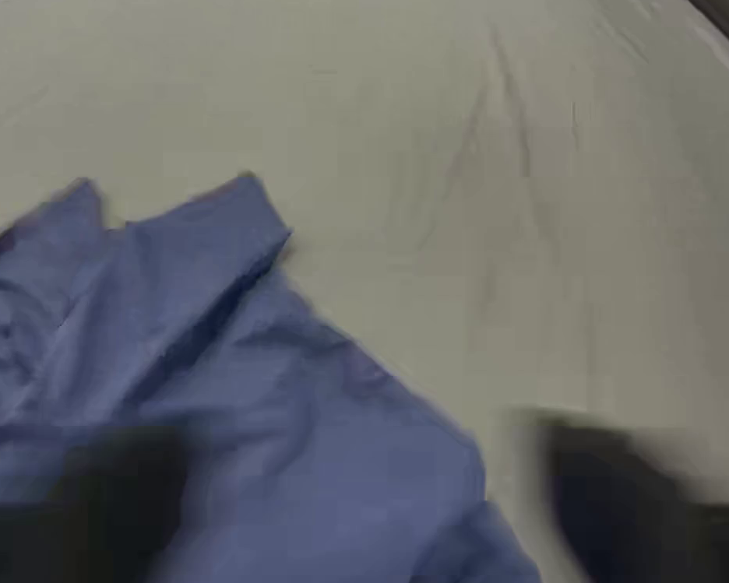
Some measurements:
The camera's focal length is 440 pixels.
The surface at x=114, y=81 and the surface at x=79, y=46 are 19.1cm apart.
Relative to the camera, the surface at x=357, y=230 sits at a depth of 31.4cm.
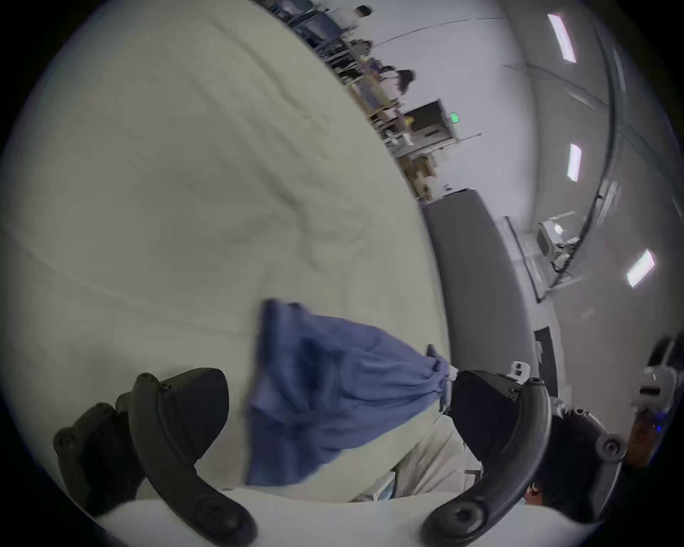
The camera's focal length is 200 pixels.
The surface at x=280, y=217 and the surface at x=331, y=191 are 14.1cm apart.
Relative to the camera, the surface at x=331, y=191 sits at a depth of 30.5cm.
